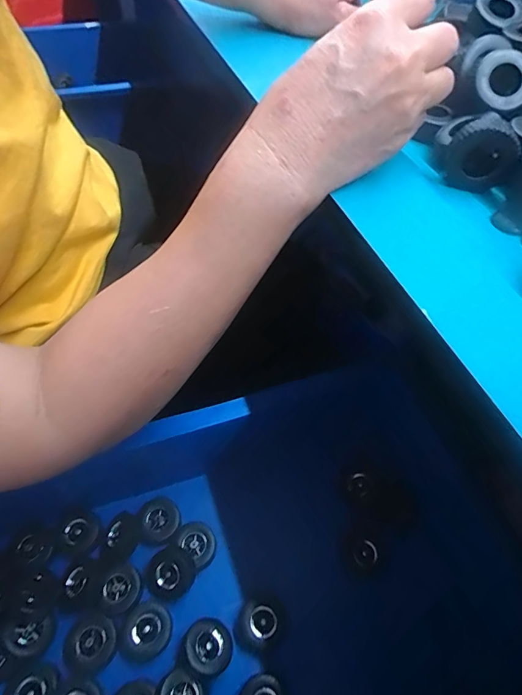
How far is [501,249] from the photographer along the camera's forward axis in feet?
0.74

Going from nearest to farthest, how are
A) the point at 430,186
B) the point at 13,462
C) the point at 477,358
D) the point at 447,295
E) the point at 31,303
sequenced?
the point at 477,358, the point at 447,295, the point at 13,462, the point at 430,186, the point at 31,303

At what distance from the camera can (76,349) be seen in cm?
23.6

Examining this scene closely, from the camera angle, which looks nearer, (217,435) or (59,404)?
(59,404)

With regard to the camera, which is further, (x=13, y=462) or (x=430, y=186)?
(x=430, y=186)

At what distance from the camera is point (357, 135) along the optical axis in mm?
223

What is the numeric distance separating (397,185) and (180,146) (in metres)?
0.55

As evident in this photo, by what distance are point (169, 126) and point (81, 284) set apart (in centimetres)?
44.6

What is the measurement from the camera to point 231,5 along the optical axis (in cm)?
38.6

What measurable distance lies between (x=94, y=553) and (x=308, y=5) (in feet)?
1.73

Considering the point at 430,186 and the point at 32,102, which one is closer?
the point at 430,186

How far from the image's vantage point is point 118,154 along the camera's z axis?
1.872 ft

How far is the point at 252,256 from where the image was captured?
235 millimetres

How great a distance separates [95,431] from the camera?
0.24 m

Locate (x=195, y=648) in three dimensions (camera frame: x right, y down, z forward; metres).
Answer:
(-0.052, 0.237, 0.330)

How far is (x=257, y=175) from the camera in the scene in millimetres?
219

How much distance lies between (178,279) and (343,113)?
0.12m

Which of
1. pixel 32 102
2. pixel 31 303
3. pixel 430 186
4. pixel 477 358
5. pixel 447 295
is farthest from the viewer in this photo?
pixel 31 303

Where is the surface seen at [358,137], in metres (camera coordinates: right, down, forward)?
(0.052, -0.112, 0.224)

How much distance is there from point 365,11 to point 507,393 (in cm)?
19.6

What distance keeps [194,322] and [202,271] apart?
2.9cm

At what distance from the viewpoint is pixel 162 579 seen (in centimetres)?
36.1

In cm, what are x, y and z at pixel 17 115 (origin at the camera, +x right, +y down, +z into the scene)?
(-15.9, -15.2, 27.5)
